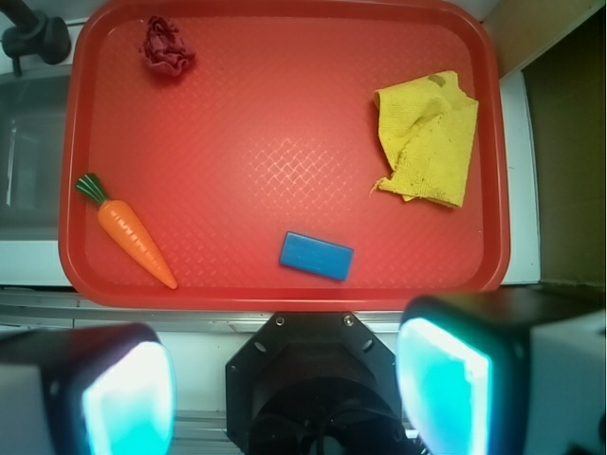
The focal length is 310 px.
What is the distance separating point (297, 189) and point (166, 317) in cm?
16.5

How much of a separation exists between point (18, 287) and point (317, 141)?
0.318m

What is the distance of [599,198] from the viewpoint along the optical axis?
23.3 cm

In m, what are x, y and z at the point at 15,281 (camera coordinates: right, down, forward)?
(-0.263, 0.047, 0.280)

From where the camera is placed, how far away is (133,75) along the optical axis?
0.288m

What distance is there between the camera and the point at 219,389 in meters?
0.278

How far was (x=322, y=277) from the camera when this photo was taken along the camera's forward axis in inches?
11.02

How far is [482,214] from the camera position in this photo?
0.288 meters

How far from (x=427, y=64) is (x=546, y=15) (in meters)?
0.107

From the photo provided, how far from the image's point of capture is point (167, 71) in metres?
0.269

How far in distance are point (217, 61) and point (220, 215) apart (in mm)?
148

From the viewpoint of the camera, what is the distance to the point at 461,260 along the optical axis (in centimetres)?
28.5

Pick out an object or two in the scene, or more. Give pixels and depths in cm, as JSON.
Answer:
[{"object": "block", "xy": [315, 256], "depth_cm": 27.0}, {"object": "yellow cloth", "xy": [428, 137], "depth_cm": 26.8}, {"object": "carrot", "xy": [133, 238], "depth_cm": 26.0}, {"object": "red cloth", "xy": [167, 46], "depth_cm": 25.9}, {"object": "tray", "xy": [285, 293], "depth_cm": 27.5}]

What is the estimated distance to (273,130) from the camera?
288 mm

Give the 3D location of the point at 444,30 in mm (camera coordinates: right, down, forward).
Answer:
(157, -203, 298)
